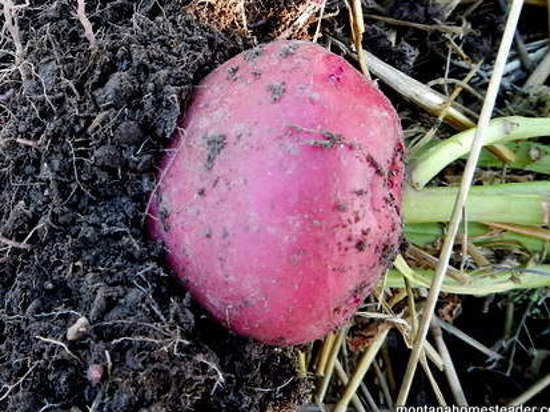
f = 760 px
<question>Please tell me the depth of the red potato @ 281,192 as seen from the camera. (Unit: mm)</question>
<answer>217 mm.</answer>
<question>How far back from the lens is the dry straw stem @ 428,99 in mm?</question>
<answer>275 mm.</answer>
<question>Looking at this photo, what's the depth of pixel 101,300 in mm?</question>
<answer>224 mm.</answer>
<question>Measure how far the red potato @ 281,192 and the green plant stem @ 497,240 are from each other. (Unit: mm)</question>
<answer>102 mm.</answer>
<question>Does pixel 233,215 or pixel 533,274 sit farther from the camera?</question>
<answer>Pixel 533,274.</answer>
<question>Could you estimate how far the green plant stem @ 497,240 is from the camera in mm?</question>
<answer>270 mm.</answer>
